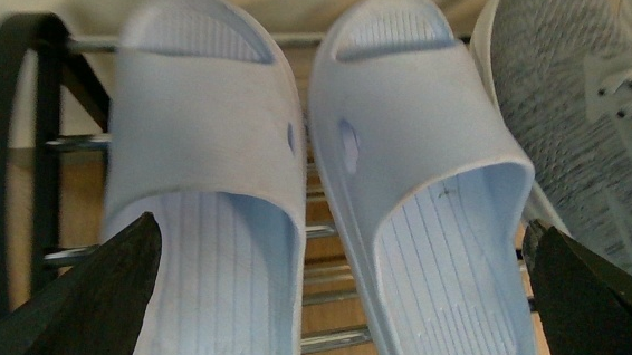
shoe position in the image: 577,106
